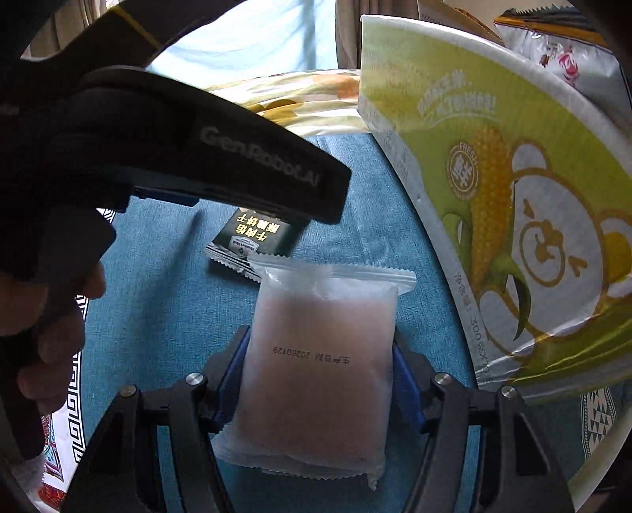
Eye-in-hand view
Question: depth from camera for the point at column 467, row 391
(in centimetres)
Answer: 6.3 cm

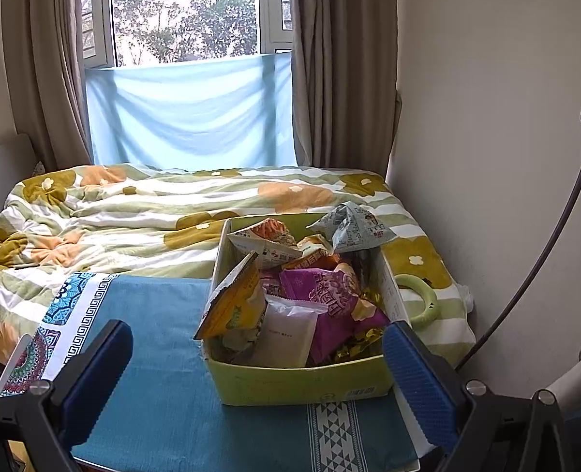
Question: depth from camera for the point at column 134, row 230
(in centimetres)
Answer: 97.0 cm

